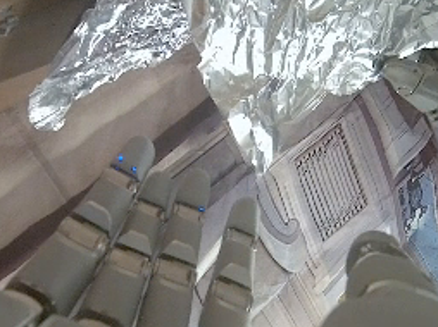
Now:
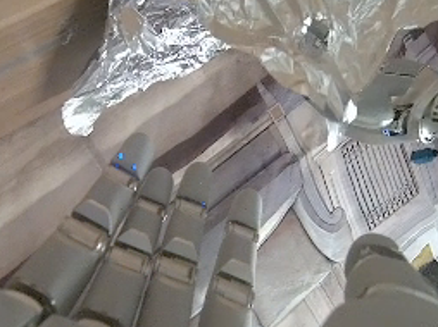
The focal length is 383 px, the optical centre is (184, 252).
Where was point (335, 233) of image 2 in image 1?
[290, 244]
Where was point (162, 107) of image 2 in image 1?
[115, 115]
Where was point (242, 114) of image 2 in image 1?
[196, 125]
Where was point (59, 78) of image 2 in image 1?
[0, 78]
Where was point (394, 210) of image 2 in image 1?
[345, 221]
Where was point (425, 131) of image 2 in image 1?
moved
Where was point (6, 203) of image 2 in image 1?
out of view
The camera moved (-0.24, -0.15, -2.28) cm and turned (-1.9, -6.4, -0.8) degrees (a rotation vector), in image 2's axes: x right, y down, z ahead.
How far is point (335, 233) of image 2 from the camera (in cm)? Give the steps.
Match in image 1: (290, 244)
Lens distortion: small
With the camera's turn undone = (290, 244) rotated by (1.9, 6.4, 0.8) degrees = (338, 233)
Disparity in x = 338 − 335 = 3 px, too small to triangulate
Depth by eye ≈ 78.1 cm
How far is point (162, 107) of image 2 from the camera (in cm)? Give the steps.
Match in image 1: (115, 115)
Lens distortion: small, but non-square pixels can throw off triangulation
Depth by eye ≈ 65.0 cm
